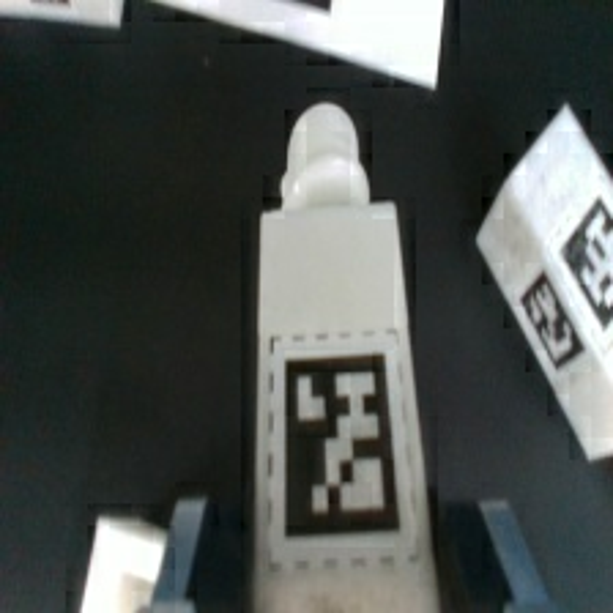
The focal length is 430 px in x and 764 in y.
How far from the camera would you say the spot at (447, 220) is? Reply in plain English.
Maybe 18.0 centimeters.

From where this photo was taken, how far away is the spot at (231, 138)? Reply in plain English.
18.8 centimeters, roughly.

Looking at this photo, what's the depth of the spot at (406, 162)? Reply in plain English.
It's roughly 18.5 centimeters from the lens.

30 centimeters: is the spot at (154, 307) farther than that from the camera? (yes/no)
No

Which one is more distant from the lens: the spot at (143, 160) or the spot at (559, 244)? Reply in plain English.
The spot at (143, 160), by depth.

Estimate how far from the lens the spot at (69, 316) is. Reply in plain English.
Looks like 17.6 centimeters.

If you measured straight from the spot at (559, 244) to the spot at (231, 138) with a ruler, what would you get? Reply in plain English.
It comes to 12.9 centimeters.

